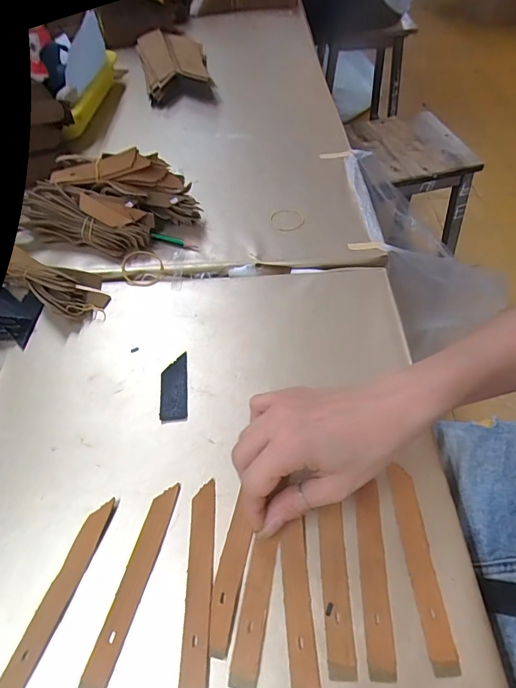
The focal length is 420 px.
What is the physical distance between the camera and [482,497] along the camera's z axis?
0.393 meters

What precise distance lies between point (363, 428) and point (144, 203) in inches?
13.61

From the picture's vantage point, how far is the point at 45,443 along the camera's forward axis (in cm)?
33.4

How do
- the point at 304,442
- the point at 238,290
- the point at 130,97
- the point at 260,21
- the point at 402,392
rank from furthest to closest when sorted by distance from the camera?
the point at 260,21 → the point at 130,97 → the point at 238,290 → the point at 402,392 → the point at 304,442

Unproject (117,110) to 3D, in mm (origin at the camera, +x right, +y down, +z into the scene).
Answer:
(-224, -371, 663)

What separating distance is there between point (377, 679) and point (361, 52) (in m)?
2.634

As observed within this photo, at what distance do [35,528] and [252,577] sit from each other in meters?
0.158

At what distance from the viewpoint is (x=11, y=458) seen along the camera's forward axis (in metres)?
0.328

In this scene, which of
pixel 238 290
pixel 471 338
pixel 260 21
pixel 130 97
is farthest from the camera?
pixel 260 21

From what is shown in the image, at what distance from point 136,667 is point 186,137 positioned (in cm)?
62.1

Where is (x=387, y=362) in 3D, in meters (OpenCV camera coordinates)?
(0.116, 0.016, 0.374)

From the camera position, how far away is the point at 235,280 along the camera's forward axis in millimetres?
434

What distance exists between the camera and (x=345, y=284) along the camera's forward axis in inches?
16.74

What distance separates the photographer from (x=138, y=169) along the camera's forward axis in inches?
17.21

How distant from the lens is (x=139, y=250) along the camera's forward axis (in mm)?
450

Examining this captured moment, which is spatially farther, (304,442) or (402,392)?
(402,392)

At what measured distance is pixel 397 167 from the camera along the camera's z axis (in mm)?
957

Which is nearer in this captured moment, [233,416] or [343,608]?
[343,608]

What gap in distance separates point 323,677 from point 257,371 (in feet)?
0.710

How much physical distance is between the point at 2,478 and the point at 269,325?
252mm

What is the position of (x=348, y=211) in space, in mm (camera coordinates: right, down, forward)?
(110, -160, 502)

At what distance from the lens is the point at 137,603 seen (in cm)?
26.6

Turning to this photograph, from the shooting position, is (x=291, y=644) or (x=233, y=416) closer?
(x=291, y=644)
